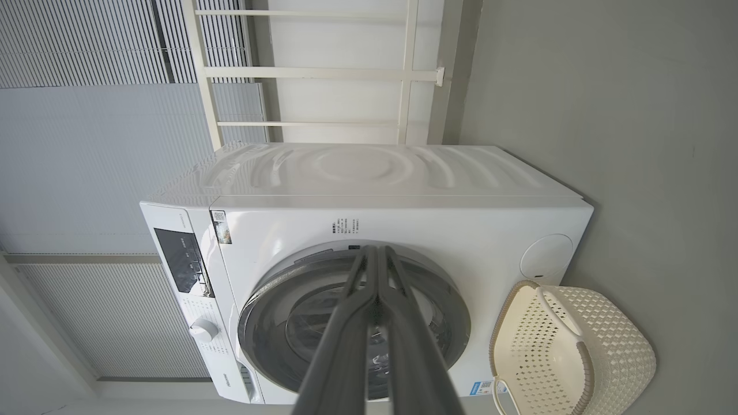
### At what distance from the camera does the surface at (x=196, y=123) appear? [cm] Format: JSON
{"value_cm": 122.5}

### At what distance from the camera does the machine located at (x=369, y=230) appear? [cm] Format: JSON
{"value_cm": 48.0}

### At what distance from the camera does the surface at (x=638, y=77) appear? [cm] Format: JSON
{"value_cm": 40.7}

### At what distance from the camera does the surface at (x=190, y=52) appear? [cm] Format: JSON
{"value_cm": 110.1}

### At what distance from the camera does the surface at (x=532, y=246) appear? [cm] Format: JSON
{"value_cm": 50.9}

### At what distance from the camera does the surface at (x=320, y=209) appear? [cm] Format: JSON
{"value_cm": 46.1}

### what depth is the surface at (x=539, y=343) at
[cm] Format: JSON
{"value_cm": 60.9}

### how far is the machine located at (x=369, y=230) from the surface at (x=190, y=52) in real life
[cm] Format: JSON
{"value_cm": 114.9}

